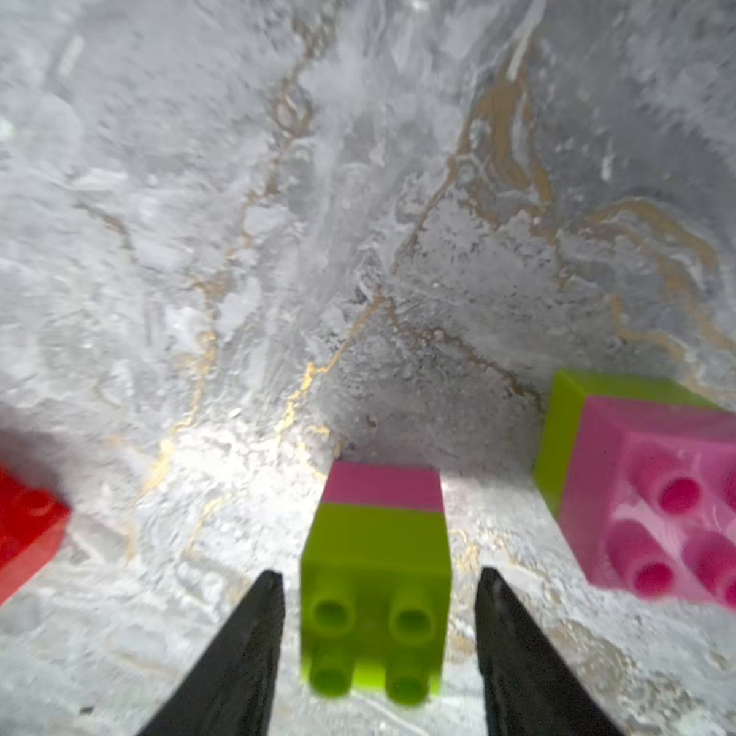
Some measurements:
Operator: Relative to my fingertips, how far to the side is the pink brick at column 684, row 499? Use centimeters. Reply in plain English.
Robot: For the pink brick at column 684, row 499: 5.5 cm to the right.
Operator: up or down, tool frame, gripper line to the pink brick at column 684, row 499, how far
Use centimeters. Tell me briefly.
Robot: 3.3 cm up in the wrist view.
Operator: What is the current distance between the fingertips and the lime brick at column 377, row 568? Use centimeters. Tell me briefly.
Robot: 1.8 cm away.
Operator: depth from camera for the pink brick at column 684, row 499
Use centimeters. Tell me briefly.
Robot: I'd estimate 7.5 cm.
